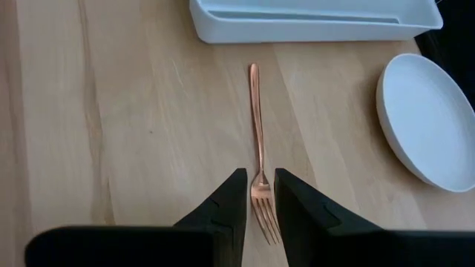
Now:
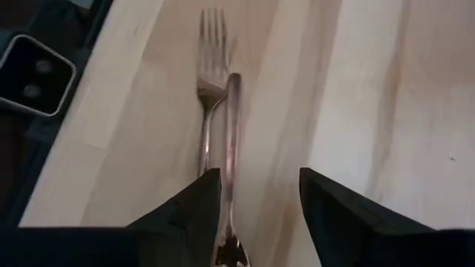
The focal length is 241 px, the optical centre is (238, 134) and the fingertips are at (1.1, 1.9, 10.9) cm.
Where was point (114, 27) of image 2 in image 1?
out of view
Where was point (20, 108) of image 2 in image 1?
out of view
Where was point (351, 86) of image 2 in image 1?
[52, 99]
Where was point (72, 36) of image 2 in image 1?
out of view
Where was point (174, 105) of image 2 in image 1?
out of view
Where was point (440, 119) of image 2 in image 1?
[134, 106]
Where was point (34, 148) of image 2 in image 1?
out of view
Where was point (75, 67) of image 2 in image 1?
out of view
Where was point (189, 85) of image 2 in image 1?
out of view
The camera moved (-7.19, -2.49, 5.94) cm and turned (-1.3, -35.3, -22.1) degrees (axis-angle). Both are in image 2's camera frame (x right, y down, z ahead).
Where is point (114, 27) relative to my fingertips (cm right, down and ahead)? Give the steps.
Same point in image 1: out of view, so can't triangulate
Depth: about 19.6 cm
Right of the camera: about -10.1 cm
Down from the camera: about -8.9 cm
From the fingertips = (right, down, depth) - fingertips = (-10.1, -8.9, 19.6) - (1.1, 1.9, 10.9) = (-11.2, -10.8, 8.7) cm
Between the fingers? no
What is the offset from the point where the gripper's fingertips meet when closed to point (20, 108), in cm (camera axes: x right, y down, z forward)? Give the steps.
Same point in image 1: out of view, so can't triangulate
Depth: about 14.9 cm
Right of the camera = (x - centre x) * depth / focal length = (20 - 238) * 14.9 / 241 = -13.5 cm
Down from the camera = (y - centre y) * depth / focal length = (108 - 134) * 14.9 / 241 = -1.6 cm
From the fingertips = (right, down, depth) - fingertips = (-13.5, -1.6, 14.9) - (1.1, 1.9, 10.9) = (-14.6, -3.5, 4.0) cm
Between the fingers? no
